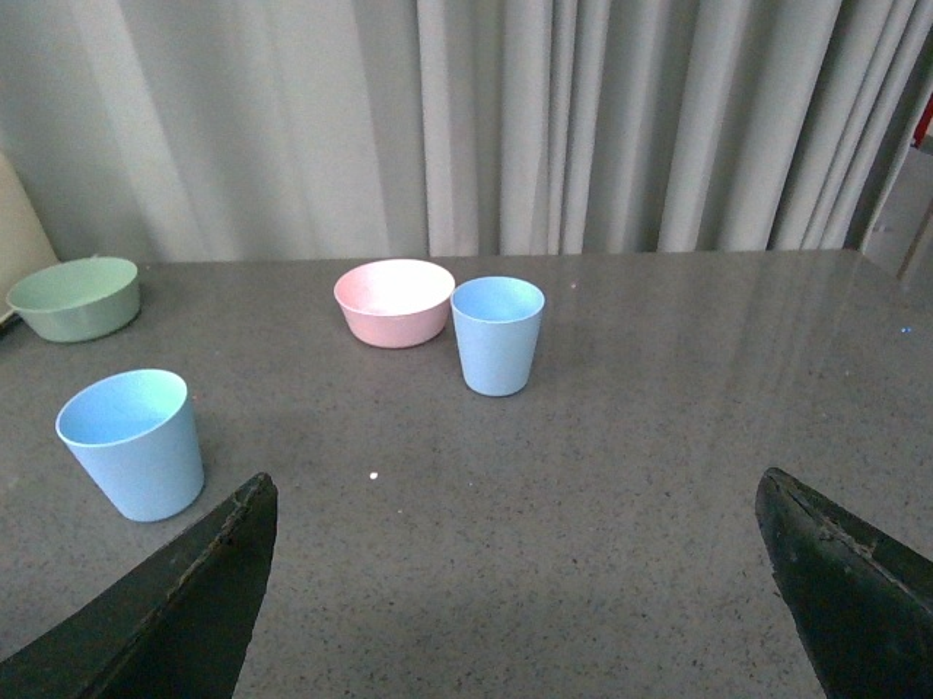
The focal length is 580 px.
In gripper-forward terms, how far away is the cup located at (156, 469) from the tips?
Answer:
20.3 centimeters
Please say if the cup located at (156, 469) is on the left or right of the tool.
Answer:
left
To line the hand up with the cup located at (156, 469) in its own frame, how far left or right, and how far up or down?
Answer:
left: 20.4 centimeters and down: 17.4 centimeters
